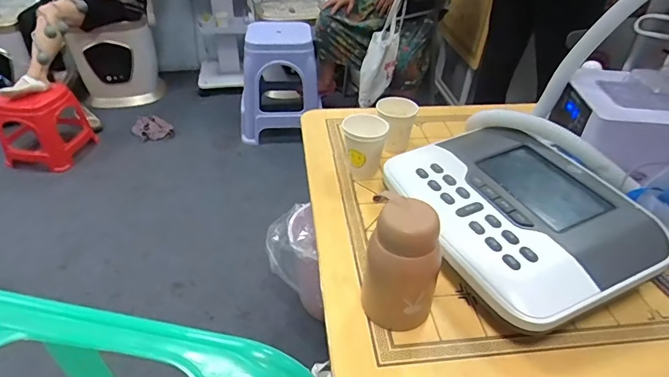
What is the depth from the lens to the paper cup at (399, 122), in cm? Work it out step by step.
Opposite edges: (397, 96), (397, 154)
Actual size across the line of sight ~ 9.5 cm
Apparent size = 154 - 96 = 58 px
Focal length ~ 440 px
Depth = focal length * actual size / apparent size = 440 * 9.5 / 58 = 72.1 cm
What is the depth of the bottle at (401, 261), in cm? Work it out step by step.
Opposite edges: (410, 197), (393, 330)
Actual size across the line of sight ~ 14.1 cm
Apparent size = sqrt((410 - 393)**2 + (330 - 197)**2) = 134 px
Depth = focal length * actual size / apparent size = 440 * 14.1 / 134 = 46.3 cm
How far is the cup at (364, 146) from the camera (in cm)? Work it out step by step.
Opposite edges: (364, 113), (364, 179)
Actual size across the line of sight ~ 10.4 cm
Apparent size = 179 - 113 = 66 px
Depth = focal length * actual size / apparent size = 440 * 10.4 / 66 = 69.3 cm
